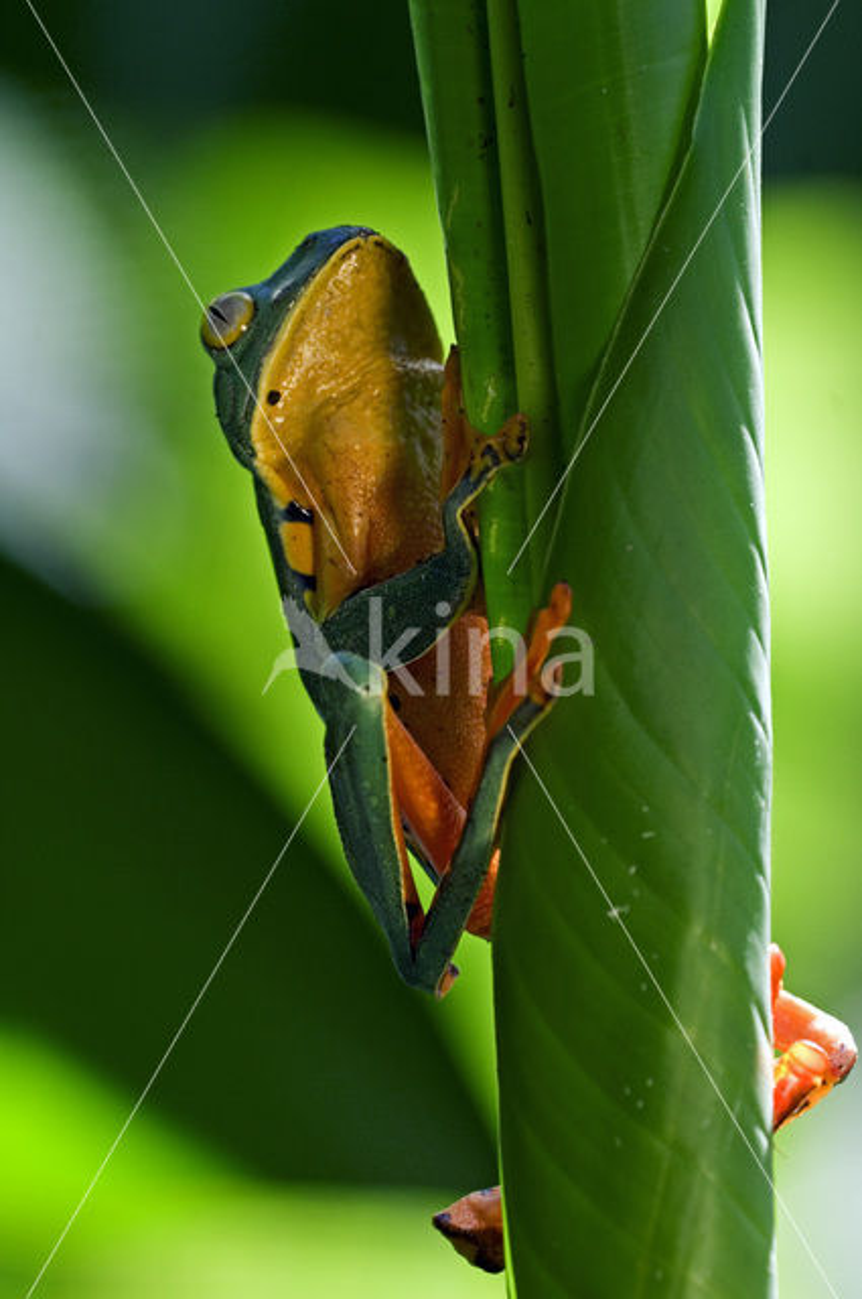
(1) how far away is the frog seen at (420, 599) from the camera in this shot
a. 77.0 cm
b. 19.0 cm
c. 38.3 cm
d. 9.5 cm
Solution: b
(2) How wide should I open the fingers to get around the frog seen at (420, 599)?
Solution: 2.5 cm.
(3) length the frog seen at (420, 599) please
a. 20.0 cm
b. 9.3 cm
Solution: b
